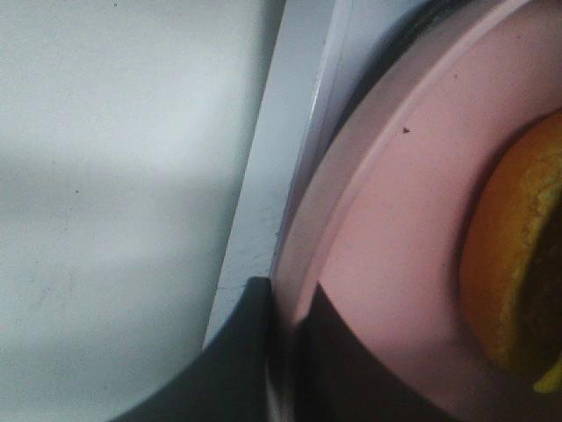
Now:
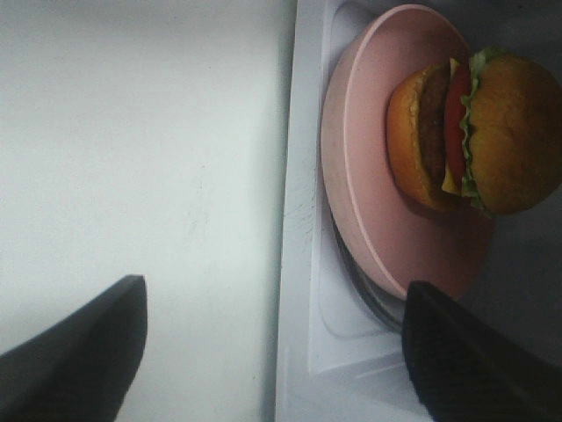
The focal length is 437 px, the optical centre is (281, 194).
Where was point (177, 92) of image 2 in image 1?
[20, 56]
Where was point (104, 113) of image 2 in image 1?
out of view
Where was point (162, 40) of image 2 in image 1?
out of view
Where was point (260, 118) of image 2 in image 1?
[202, 113]
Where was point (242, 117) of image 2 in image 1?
[166, 110]
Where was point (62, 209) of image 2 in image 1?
out of view
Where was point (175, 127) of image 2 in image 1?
[7, 126]
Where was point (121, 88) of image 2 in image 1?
out of view
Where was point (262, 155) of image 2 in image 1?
[198, 177]
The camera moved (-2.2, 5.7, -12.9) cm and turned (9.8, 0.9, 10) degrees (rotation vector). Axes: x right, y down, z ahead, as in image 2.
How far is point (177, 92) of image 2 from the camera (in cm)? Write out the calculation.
Match in image 1: (20, 56)
Lens distortion: small
With the camera's turn undone = (20, 56) rotated by (-9.8, -0.9, -10) degrees = (5, 180)
Shift in x = 5 - 177 = -172 px
Pixels from centre = 5 - 281 = -276 px
Depth = (focal length * move right - pixels from centre * move ahead) / shift = (437 * (-2.2) - (-276) * (-12.9)) / (-172) = (-961.4 - 3560.4) / (-172) = -4521.8 / (-172) = 26.3 cm
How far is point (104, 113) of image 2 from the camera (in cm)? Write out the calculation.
Match in image 1: out of view, so can't triangulate
Estimated depth ≈ 23.6 cm
